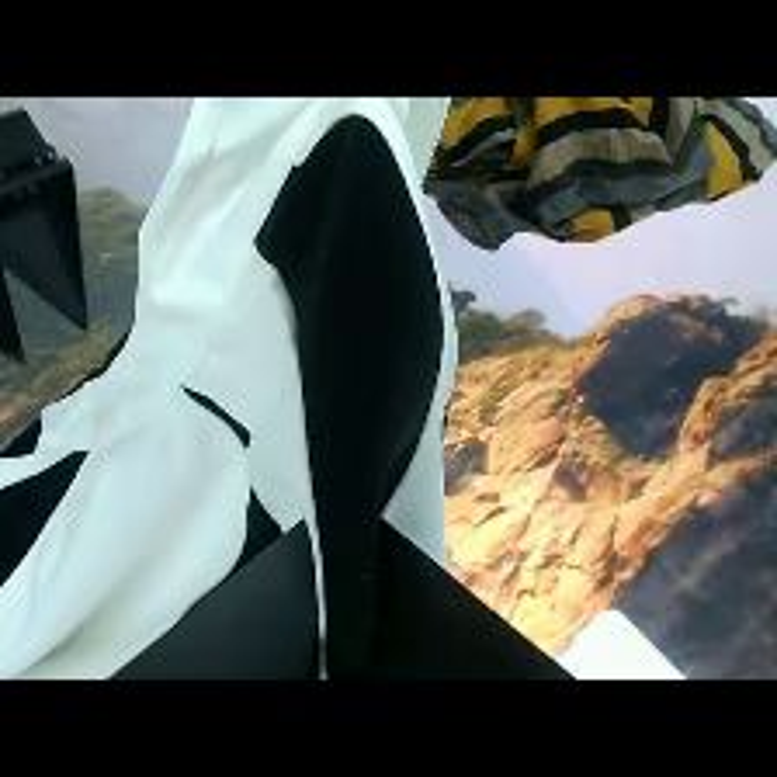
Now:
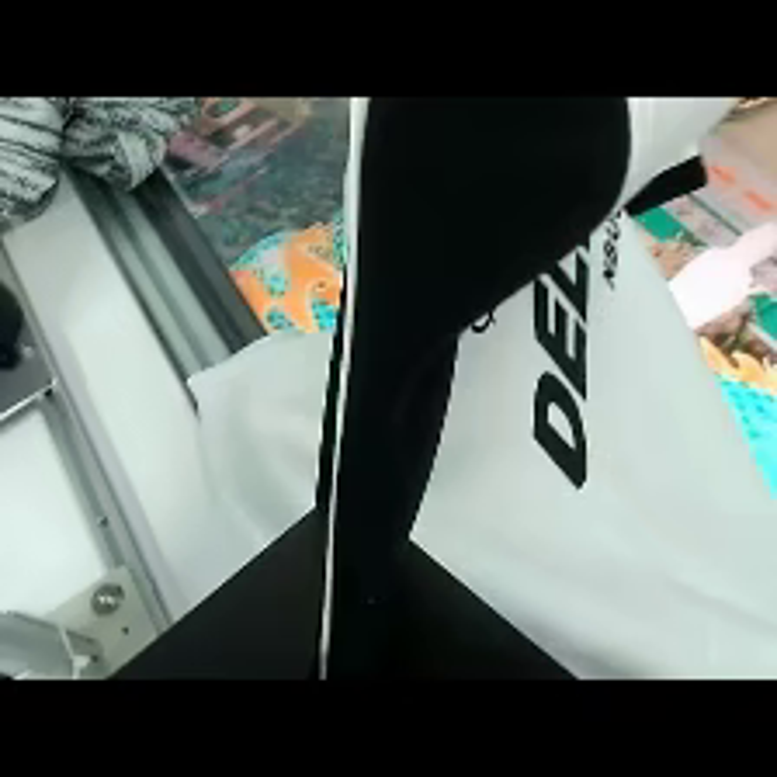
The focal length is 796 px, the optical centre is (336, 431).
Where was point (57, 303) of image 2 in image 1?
out of view
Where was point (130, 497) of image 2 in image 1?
out of view
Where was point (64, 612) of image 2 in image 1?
out of view
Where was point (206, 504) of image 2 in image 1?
out of view
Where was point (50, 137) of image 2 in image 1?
out of view
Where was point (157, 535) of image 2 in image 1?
out of view
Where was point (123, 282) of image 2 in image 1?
out of view
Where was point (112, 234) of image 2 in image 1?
out of view
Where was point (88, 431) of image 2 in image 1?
out of view
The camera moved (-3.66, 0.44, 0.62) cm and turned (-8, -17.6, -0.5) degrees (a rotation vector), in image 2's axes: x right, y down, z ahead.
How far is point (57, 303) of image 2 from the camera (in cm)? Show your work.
Match in image 1: out of view, so can't triangulate
Depth by eye ≈ 65.9 cm
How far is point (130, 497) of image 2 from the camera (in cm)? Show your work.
Match in image 1: out of view, so can't triangulate
Depth by eye ≈ 55.1 cm
